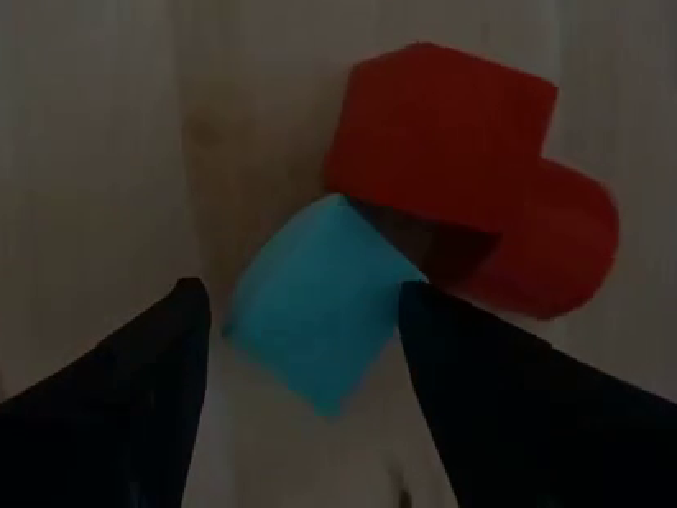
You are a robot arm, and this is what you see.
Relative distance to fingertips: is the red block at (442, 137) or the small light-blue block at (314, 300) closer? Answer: small light-blue block
